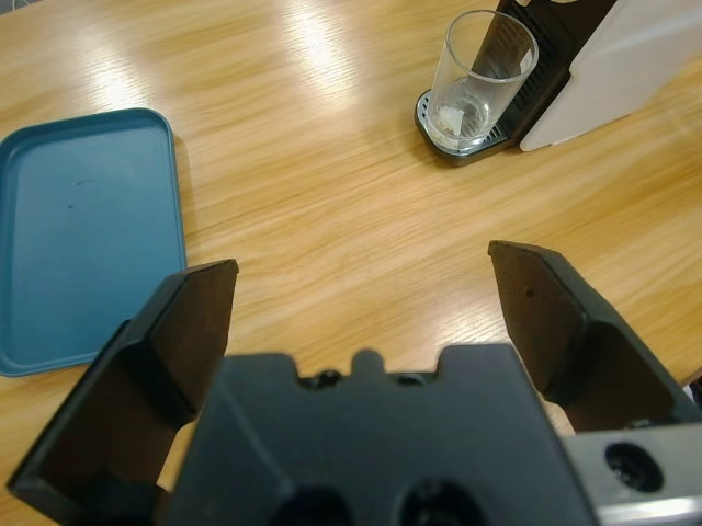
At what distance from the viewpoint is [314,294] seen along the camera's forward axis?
0.963 ft

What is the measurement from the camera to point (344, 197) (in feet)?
1.056

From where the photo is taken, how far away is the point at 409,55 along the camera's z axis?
1.234 ft

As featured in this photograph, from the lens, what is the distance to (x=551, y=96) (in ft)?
0.900

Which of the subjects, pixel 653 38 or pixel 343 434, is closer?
pixel 343 434

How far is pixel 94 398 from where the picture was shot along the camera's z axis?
0.064 m

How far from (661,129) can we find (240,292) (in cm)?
51.0

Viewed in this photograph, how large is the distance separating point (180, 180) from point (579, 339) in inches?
13.56

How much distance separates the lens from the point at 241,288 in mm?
291

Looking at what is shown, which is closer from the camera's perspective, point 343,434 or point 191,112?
point 343,434

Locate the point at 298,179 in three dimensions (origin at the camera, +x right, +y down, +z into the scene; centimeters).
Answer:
(-5.9, -10.4, 32.4)

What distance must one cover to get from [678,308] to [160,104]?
1.848 feet

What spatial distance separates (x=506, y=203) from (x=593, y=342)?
0.960 ft

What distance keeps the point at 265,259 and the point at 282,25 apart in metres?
0.286

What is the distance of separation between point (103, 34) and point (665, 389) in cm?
54.1

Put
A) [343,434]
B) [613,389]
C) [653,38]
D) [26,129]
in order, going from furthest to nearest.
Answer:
[26,129] > [653,38] > [613,389] > [343,434]

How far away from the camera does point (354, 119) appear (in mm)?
347

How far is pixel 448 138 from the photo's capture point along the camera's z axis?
30.9 cm

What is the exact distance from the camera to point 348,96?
0.354 meters

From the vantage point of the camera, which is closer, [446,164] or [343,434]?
[343,434]

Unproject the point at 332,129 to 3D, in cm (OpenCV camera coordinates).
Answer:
(-2.7, -16.2, 34.2)

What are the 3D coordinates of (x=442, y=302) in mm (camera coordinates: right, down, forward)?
(78, 18, 300)

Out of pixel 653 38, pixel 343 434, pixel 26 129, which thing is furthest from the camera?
pixel 26 129
